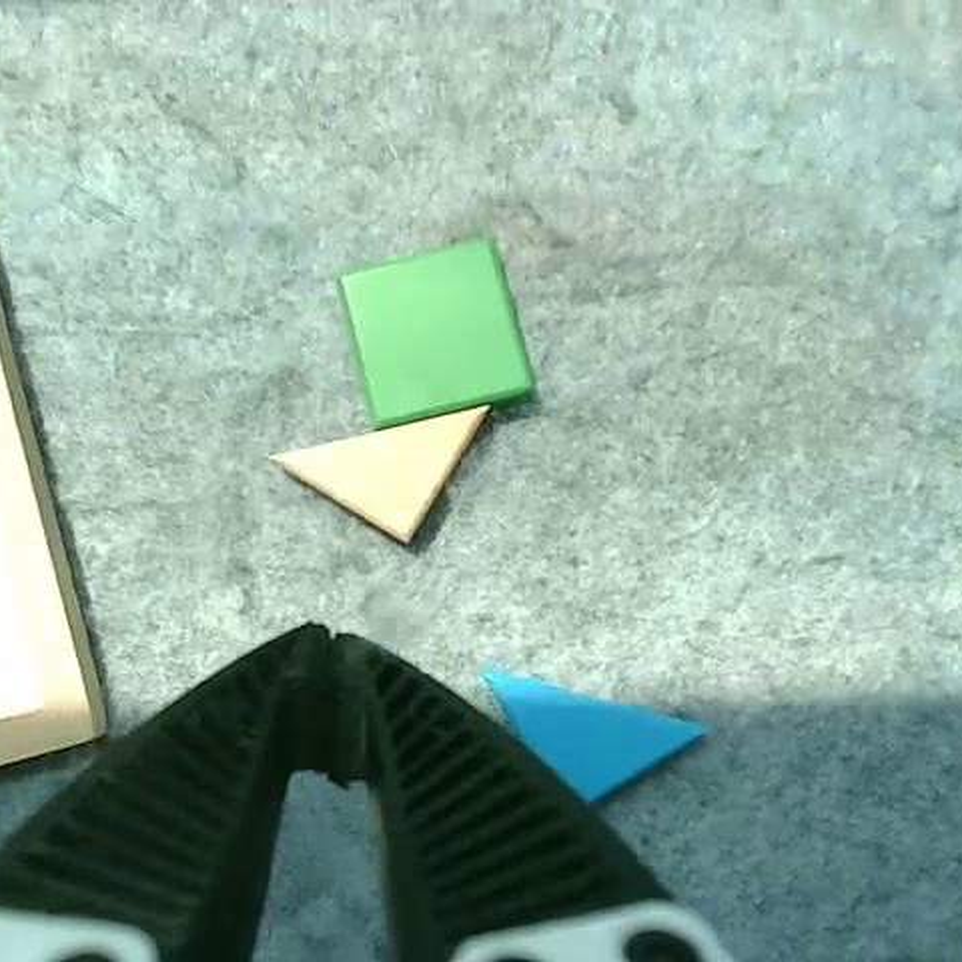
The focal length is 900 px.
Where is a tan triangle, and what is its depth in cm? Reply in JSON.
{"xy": [389, 471], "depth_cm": 19.2}
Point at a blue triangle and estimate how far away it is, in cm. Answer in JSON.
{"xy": [586, 736], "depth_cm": 18.9}
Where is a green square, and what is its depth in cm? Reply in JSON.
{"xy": [435, 331], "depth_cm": 19.4}
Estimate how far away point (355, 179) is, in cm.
20.7
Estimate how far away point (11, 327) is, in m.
0.207
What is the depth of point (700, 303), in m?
0.202
